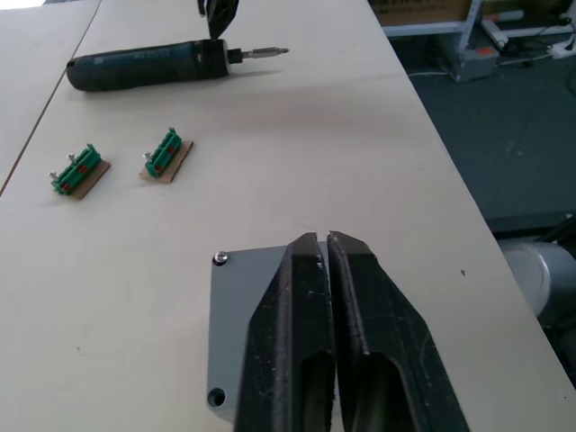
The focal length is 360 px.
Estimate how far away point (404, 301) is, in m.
0.07
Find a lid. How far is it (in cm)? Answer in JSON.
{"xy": [236, 298], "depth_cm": 16.6}
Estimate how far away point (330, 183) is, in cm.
28.5
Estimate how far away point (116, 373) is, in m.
0.21
